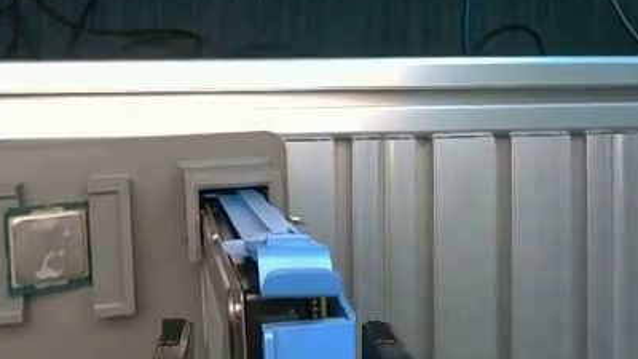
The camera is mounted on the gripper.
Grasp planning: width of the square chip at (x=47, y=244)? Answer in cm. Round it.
3 centimeters
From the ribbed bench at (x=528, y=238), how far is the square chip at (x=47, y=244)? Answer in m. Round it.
0.23 meters
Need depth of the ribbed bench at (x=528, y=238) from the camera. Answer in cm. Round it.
31 centimeters
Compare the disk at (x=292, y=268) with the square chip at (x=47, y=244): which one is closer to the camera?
The disk
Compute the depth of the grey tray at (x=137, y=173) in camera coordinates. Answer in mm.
280 millimeters
